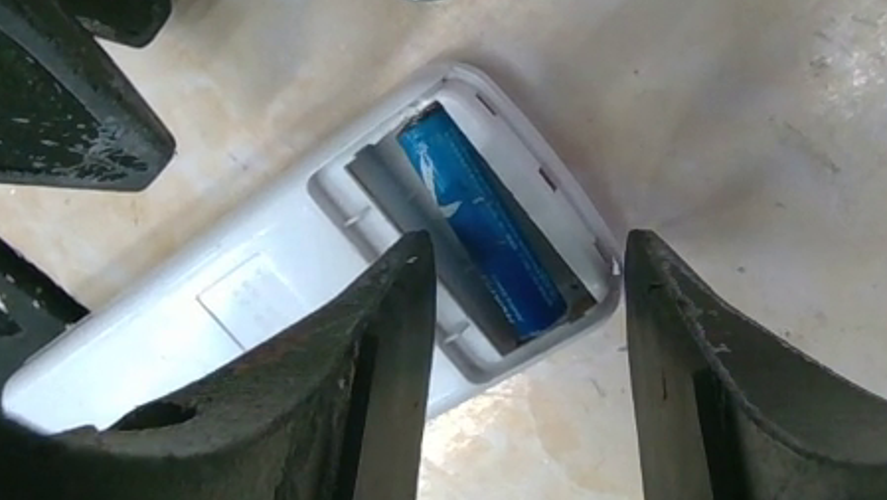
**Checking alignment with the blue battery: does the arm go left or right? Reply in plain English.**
My answer: left.

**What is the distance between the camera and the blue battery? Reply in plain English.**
Its depth is about 0.14 m.

